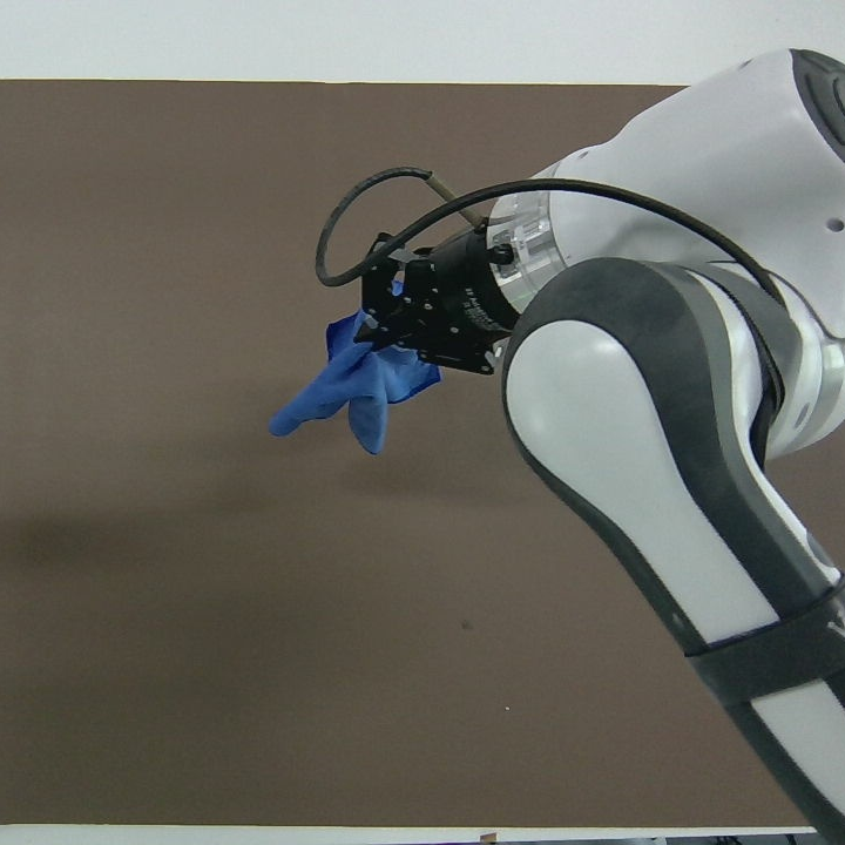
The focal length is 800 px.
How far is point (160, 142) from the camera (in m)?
0.890
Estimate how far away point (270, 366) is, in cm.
86.5
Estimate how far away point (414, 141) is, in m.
0.889
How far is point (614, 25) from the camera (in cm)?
91.3
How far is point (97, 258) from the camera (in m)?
0.878
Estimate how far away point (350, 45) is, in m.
0.910
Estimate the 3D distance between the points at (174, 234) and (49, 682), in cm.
49.2
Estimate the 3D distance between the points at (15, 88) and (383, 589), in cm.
68.2
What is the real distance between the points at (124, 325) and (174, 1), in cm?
37.9
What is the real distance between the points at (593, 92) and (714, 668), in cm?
76.9
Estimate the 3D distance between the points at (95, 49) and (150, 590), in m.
0.607
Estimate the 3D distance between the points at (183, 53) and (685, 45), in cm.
56.7
